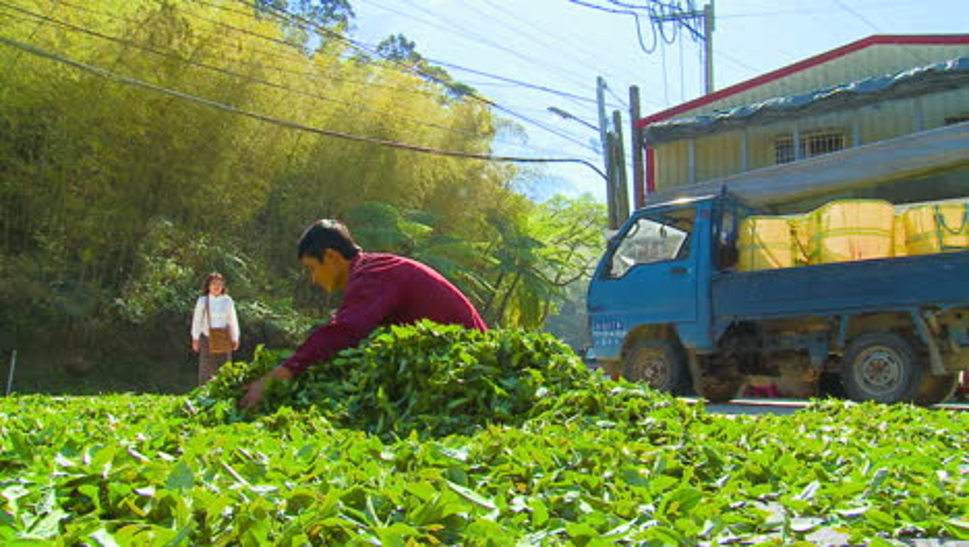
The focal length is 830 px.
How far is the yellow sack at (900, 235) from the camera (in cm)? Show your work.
Edge pixels: (899, 213), (900, 256)
Actual span ≈ 35.7 cm
Span in pixels = √((900 - 899)² + (256 - 213)²) = 43 px
Depth = focal length · actual span / span in pixels = 830 · 35.7 / 43 = 689.1 cm
